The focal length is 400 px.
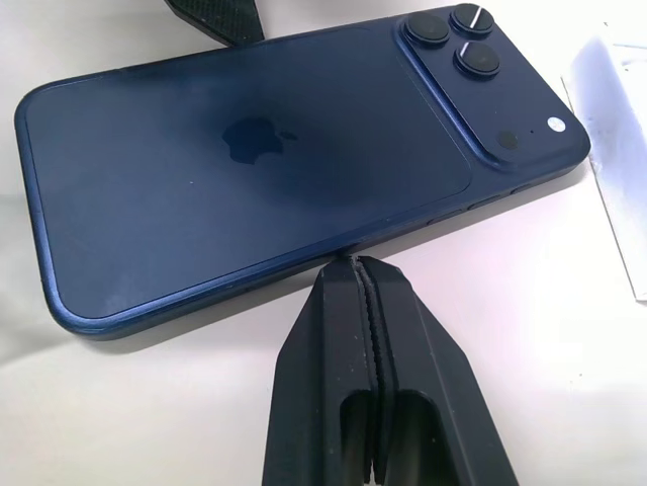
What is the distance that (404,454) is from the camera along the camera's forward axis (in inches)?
2.37

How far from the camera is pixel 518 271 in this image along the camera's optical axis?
11.4cm

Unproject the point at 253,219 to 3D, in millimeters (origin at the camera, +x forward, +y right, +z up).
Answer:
(94, -15, 6)

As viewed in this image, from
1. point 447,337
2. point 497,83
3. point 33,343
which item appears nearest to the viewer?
point 447,337

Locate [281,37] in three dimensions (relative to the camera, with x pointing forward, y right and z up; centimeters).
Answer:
(12.5, -1.2, 6.5)

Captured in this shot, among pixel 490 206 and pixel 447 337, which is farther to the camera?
pixel 490 206

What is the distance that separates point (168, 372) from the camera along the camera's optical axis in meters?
0.09

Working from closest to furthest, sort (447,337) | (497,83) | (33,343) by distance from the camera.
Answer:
(447,337) → (33,343) → (497,83)

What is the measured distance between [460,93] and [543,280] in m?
0.06

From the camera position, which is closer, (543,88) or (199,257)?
(199,257)

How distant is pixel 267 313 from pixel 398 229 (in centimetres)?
3.8

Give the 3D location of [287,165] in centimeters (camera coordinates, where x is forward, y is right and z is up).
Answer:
(10.2, -0.8, 2.0)

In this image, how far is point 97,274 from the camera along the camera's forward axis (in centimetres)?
8.7

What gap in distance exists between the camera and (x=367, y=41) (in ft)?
0.43

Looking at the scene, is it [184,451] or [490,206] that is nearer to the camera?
[184,451]

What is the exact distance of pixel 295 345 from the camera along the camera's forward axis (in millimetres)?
66

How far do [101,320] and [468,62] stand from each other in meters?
0.13

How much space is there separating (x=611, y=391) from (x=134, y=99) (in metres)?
0.15

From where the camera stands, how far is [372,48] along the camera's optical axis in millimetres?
129

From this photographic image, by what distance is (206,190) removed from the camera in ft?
0.32

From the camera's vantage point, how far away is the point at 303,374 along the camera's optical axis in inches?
2.38

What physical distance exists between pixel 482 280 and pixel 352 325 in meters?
0.06

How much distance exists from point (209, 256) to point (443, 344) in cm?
5.2
